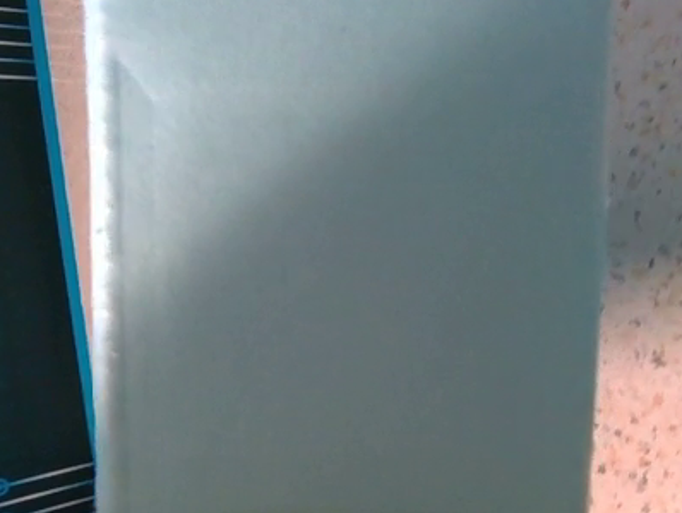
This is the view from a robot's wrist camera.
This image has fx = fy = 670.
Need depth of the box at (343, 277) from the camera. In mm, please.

53

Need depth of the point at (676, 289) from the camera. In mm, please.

177

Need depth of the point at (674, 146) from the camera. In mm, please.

175

